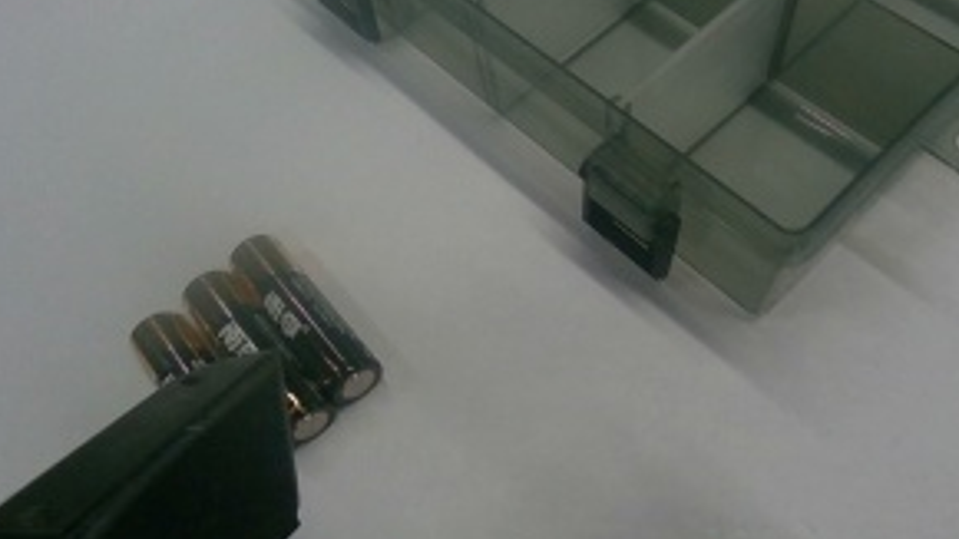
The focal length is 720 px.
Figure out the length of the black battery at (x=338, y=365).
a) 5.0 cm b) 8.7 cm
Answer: a)
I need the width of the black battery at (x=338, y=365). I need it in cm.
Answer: 1.4 cm.
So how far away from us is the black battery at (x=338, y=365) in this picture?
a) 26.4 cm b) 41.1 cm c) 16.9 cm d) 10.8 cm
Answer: c)
